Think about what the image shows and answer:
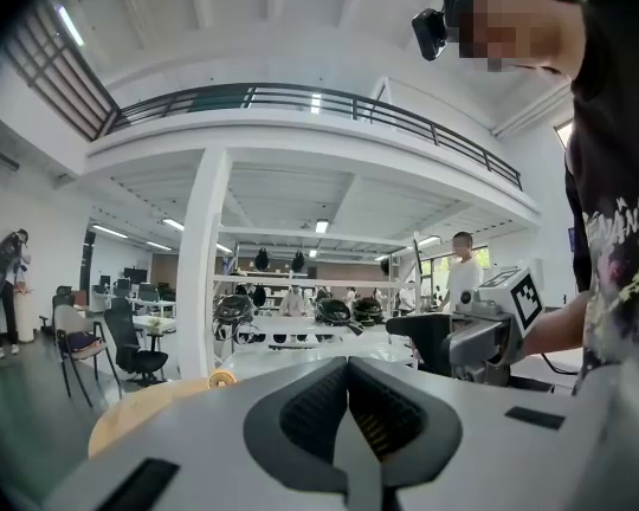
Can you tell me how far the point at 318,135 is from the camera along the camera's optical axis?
5.490 ft

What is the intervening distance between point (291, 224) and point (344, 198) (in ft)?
6.189

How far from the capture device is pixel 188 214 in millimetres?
1409

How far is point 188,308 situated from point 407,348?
2.384m

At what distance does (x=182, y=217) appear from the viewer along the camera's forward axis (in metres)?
3.722

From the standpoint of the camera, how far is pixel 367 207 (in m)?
3.233

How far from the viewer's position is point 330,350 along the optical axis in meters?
1.964

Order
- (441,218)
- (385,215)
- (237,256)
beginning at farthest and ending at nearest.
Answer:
(385,215) → (441,218) → (237,256)

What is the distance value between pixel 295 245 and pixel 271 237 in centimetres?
43.7

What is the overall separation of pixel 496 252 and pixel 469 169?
112.73 inches

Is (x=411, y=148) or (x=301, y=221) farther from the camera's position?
(x=301, y=221)

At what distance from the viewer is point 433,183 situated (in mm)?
1852

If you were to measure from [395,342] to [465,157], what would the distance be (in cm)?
322.0

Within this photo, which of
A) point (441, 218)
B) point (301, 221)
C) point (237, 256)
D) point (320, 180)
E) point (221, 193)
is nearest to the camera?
point (221, 193)

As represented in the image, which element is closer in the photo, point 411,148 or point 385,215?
point 411,148

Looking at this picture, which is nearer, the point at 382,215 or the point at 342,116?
the point at 342,116

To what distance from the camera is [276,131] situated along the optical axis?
1.629 m

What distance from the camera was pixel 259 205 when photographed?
3.383 meters

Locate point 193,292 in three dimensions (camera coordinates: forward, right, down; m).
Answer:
(1.317, -1.035, 0.287)

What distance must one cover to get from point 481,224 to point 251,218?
542.4cm

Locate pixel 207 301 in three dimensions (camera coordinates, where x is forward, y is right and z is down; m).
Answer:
(1.415, -0.971, 0.376)

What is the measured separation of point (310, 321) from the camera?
70.27 inches

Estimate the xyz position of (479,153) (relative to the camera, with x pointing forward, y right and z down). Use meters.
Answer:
(2.342, 2.929, -2.026)
